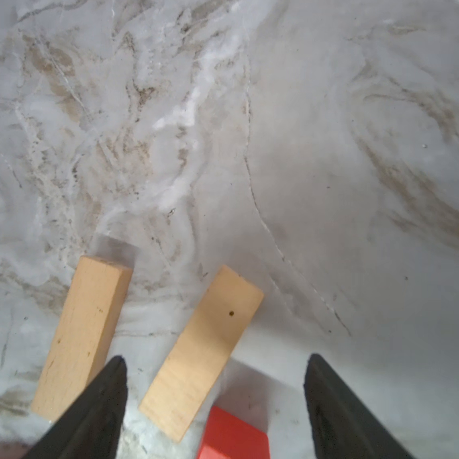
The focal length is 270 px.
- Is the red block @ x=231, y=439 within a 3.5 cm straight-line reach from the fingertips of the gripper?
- No.
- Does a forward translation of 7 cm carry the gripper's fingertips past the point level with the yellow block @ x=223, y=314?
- Yes.
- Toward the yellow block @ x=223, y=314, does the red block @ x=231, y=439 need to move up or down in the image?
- Up.
